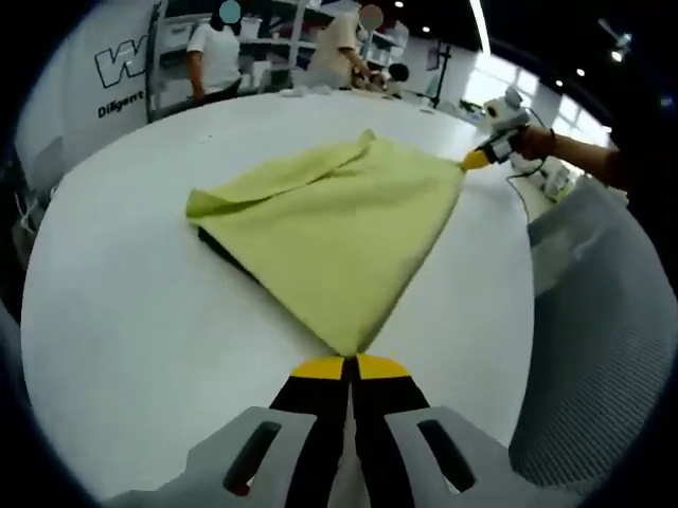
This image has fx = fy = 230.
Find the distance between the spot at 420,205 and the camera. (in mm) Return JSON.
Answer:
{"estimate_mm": 239}
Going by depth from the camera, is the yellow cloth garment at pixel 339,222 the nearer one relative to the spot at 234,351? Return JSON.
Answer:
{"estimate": false}
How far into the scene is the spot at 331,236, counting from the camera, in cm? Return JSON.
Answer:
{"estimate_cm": 17.4}
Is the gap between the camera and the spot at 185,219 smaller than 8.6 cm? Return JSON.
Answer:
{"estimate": false}
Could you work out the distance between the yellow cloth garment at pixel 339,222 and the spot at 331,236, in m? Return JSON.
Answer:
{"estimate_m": 0.019}
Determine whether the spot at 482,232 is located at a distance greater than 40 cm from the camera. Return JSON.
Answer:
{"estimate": false}
